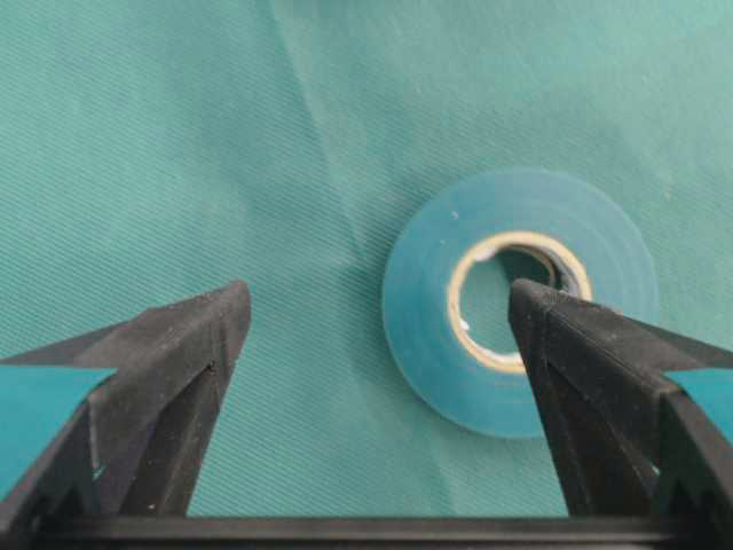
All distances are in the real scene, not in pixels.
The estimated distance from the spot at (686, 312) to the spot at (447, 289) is 7.1 centimetres.
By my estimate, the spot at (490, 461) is 20.5 centimetres from the camera.
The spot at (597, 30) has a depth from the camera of 20.7 centimetres.
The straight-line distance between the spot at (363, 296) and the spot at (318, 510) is 6.2 centimetres.
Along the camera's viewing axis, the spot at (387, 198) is 20.9 centimetres out.
